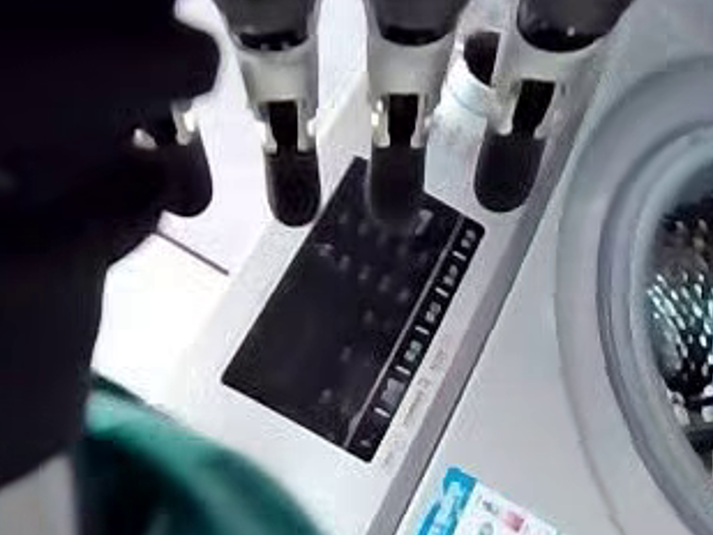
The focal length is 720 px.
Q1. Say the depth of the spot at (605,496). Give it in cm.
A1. The spot at (605,496) sits about 29.7 cm away.

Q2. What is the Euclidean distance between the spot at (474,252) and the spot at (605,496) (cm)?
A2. 12.2 cm or so.

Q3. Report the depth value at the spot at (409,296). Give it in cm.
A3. Approximately 30.5 cm.

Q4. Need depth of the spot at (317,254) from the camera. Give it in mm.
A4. About 300 mm from the camera.

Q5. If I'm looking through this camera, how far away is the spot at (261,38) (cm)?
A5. About 12.3 cm.

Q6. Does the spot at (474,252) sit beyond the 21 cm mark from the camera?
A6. yes

